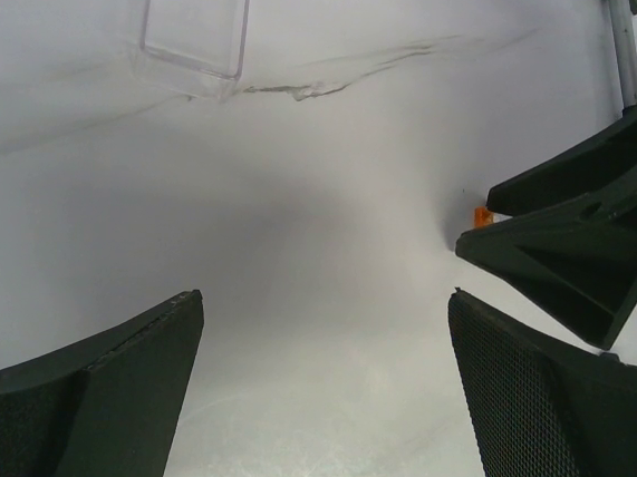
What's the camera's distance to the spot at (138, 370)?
roughly 0.103 m

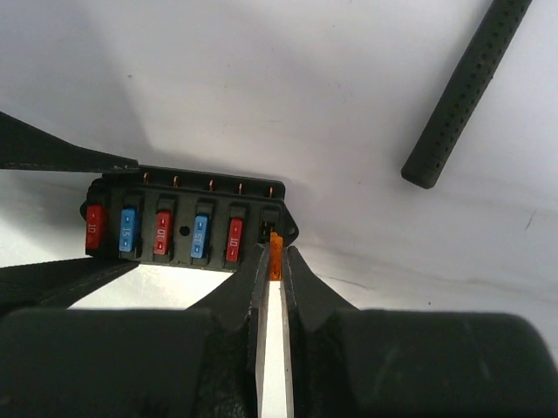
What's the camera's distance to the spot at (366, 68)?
roughly 0.178 m

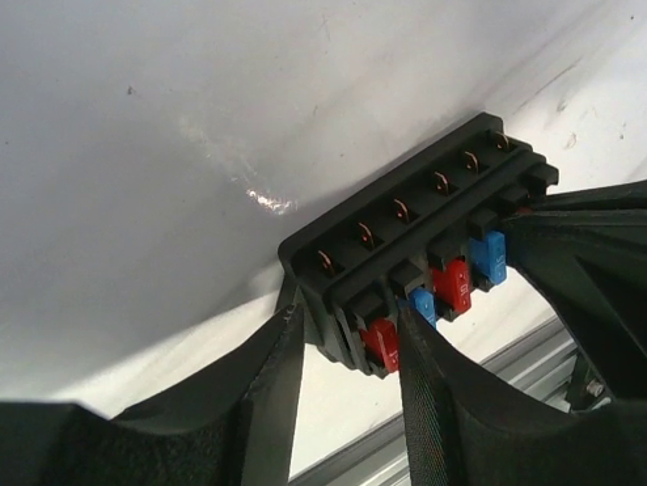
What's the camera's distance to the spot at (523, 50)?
roughly 0.180 m

